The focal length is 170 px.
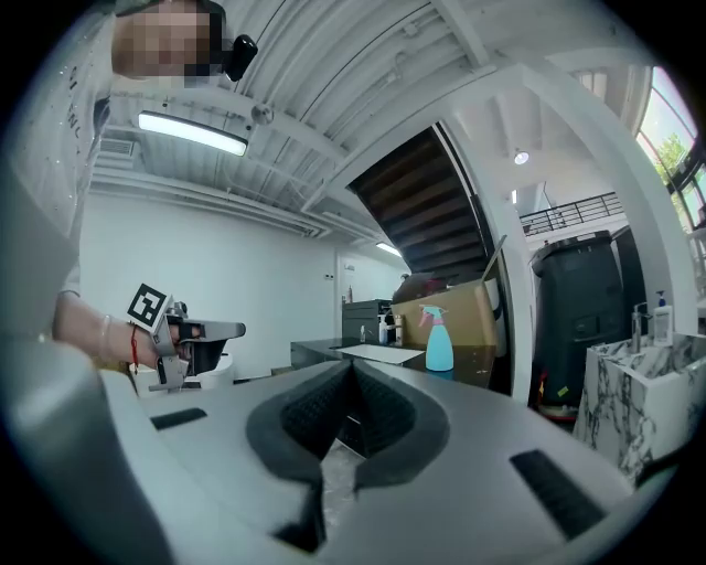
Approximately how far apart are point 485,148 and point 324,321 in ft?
10.254

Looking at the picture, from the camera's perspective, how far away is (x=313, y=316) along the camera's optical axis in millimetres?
2871

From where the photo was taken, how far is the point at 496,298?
1322 millimetres

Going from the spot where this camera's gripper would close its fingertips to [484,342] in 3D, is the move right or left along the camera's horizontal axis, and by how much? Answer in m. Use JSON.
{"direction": "right", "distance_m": 0.615}

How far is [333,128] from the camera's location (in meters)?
1.404

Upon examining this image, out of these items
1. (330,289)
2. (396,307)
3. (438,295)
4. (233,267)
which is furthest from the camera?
(330,289)

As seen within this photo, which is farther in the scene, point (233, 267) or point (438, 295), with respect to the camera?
point (233, 267)

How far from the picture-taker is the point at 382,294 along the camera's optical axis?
13.625 feet

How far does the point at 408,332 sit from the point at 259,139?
2.354 meters

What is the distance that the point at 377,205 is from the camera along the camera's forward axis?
2237 mm

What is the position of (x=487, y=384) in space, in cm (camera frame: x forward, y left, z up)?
(27.7, -30.2, -23.4)

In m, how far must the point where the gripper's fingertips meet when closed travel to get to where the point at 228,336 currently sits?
0.228

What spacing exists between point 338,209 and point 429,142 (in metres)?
1.715

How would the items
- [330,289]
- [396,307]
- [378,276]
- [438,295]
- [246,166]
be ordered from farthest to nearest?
[378,276]
[330,289]
[246,166]
[396,307]
[438,295]

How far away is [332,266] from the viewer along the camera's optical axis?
3323 millimetres

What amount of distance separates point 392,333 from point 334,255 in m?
2.614

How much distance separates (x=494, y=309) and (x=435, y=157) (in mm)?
1730

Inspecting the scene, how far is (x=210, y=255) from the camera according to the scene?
1.944m

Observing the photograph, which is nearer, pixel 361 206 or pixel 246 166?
pixel 246 166

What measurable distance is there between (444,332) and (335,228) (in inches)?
113.57

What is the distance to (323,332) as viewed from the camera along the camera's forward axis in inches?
115.40

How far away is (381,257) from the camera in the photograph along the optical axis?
4295mm

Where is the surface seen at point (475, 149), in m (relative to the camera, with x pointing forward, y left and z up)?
(0.851, -0.890, 0.945)

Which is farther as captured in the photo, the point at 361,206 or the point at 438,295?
the point at 361,206

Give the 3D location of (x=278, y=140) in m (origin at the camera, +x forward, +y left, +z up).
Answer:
(1.450, 0.826, 1.561)

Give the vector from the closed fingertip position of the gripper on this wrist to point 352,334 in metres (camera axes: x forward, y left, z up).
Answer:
(1.464, -0.006, -0.476)

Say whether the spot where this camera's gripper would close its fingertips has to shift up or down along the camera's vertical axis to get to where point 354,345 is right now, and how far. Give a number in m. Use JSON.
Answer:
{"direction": "down", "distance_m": 0.335}
